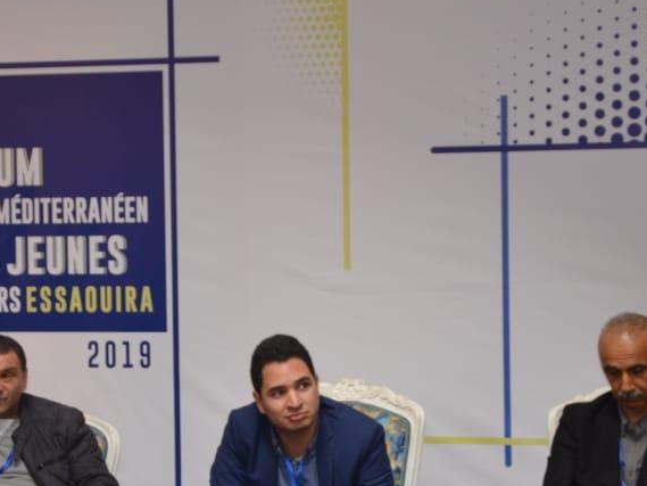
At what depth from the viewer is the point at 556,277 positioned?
575cm

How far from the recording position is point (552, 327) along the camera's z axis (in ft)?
18.9

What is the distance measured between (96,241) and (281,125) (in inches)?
33.5

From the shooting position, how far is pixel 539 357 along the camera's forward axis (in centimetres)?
576

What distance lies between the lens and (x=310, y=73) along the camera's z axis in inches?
234

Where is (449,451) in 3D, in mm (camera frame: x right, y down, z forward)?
(459, 758, 5810)

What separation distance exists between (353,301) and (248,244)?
0.45 m

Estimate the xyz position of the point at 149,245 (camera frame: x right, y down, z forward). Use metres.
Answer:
(-0.66, 0.01, 6.05)

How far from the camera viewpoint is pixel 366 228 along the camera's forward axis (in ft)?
19.3

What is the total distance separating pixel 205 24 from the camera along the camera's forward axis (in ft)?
19.8

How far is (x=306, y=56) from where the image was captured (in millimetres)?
5941

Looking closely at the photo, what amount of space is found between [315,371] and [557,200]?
106cm

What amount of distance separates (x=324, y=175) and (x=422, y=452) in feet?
3.57

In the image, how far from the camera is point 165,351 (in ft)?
19.8

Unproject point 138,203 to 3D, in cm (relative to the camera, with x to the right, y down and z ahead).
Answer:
(-71, -15, 607)

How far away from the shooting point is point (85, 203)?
611cm

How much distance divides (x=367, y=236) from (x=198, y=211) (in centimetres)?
66

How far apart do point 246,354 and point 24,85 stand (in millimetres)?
1368
